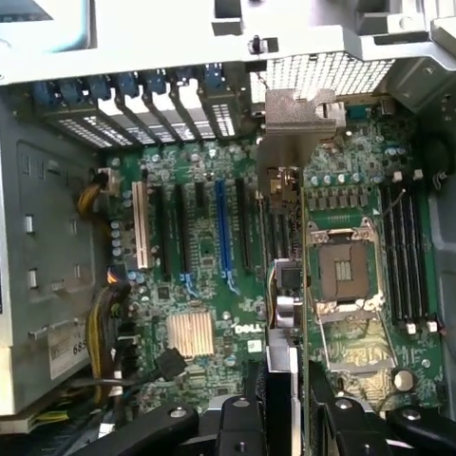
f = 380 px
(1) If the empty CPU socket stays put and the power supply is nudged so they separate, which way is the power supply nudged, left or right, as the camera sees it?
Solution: left
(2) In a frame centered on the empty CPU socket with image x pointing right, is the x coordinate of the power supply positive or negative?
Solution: negative
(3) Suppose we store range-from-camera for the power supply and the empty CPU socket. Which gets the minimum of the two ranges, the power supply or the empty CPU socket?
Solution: the power supply
